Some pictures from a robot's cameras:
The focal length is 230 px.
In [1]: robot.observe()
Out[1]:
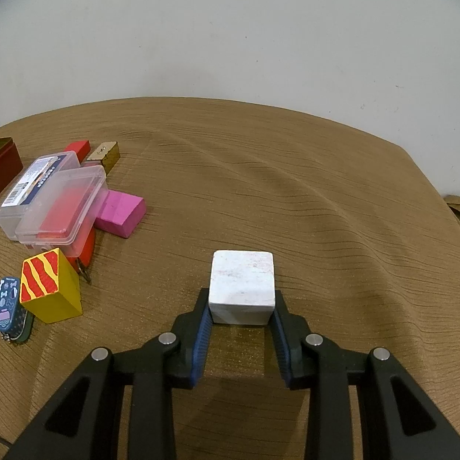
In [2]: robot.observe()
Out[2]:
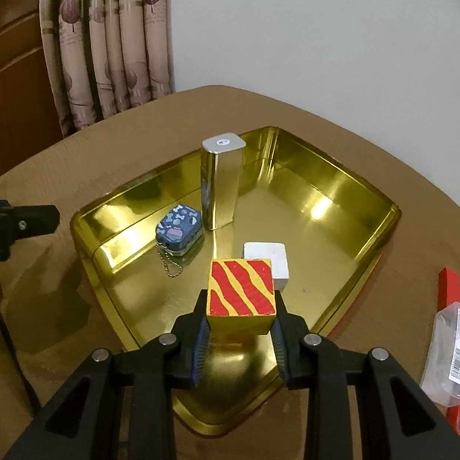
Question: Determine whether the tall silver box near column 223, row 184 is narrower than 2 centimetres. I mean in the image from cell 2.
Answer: no

